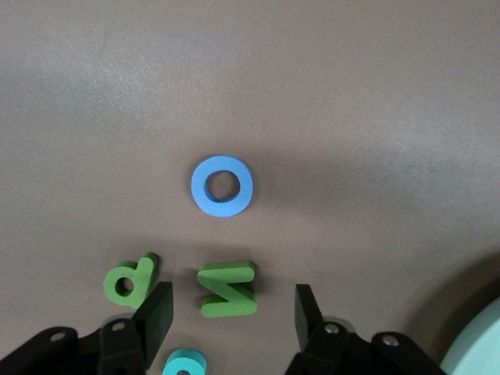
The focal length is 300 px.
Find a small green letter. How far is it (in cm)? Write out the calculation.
Position in the image: (139, 273)
Opposite edges: (109, 271), (151, 283)
Size in pixels = sqrt((151 - 109)^2 + (283 - 271)^2) = 44 px
Real size ≈ 2.4 cm
Depth = focal length * real size / size in pixels = 300 * 2.4 / 44 = 16.4 cm
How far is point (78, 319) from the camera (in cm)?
17.9
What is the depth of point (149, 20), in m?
0.149
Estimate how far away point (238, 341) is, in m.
0.185
